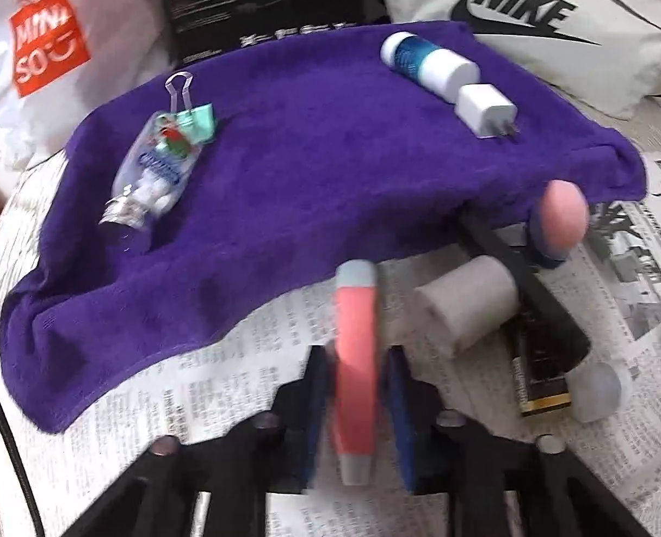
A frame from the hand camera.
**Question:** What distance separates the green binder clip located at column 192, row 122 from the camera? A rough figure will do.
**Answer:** 20 cm

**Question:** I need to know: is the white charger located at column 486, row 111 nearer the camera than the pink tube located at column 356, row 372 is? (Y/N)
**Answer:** N

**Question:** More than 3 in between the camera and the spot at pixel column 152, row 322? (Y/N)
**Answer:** Y

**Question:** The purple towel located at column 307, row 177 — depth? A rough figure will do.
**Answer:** 18 cm

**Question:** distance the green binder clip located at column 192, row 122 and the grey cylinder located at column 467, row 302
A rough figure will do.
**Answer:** 20 cm

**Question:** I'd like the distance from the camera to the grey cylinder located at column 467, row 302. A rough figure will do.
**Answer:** 11 cm

